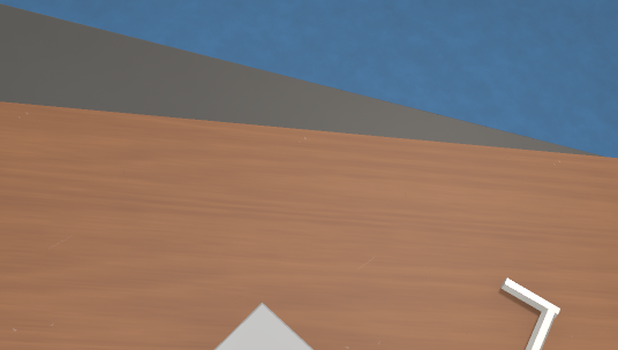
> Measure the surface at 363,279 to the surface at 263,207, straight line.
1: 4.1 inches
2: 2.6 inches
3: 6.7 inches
2
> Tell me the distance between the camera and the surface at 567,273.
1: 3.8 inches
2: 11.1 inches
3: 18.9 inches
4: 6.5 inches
2
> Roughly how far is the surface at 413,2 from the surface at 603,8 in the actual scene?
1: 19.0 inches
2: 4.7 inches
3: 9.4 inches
1
